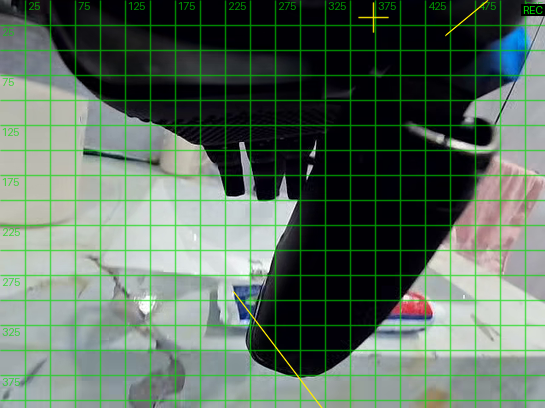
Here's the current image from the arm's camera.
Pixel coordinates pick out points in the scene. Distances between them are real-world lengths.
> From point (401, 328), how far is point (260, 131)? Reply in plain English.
The distance is about 20.6 cm.
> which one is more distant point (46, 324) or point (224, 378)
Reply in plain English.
Point (224, 378) is deeper.
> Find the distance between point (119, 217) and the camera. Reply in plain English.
The depth is 26.4 cm.
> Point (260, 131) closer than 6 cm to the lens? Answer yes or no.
No.
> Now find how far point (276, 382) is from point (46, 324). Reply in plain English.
Around 13.9 cm.
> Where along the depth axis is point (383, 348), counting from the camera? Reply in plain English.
Estimated at 19.6 cm.
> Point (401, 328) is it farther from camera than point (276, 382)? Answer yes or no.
Yes.
